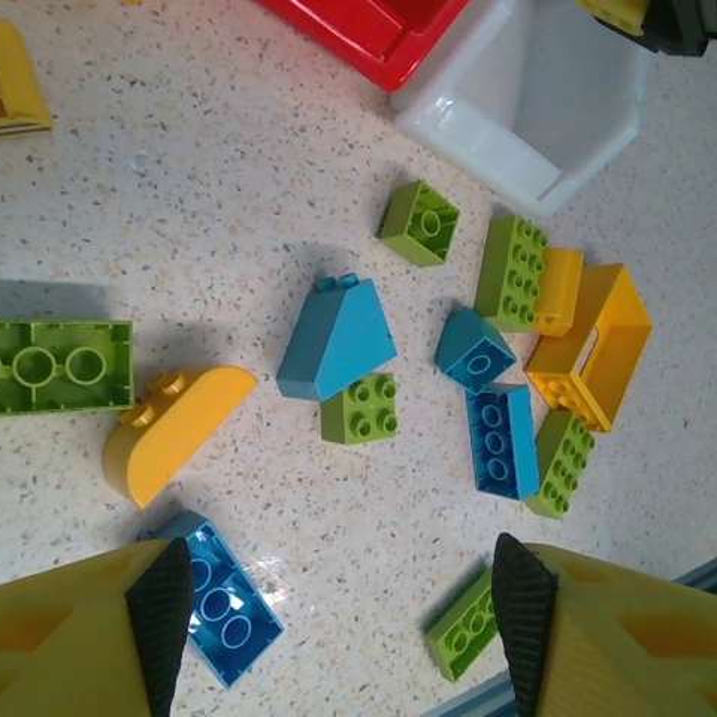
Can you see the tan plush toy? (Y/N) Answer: N.
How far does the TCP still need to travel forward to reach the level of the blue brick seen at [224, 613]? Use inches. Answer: 3.6 inches.
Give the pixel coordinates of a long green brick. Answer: [27, 366]
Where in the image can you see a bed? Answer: No bed in view.
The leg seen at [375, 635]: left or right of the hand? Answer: Not in frame.
